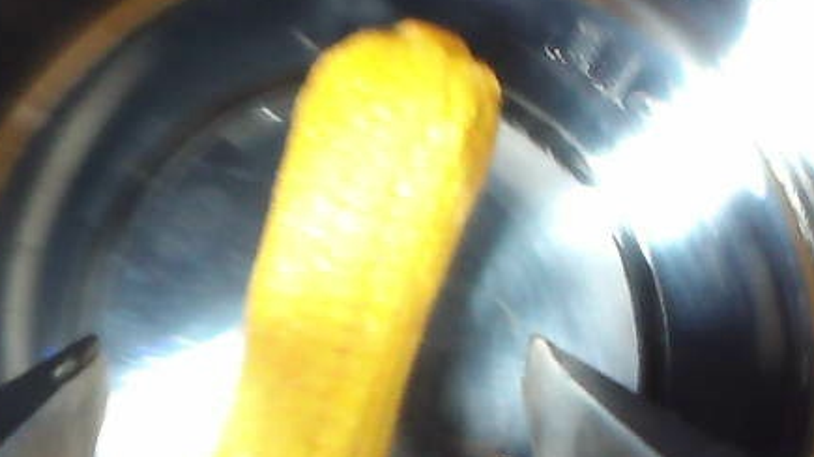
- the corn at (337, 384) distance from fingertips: 1.7 cm
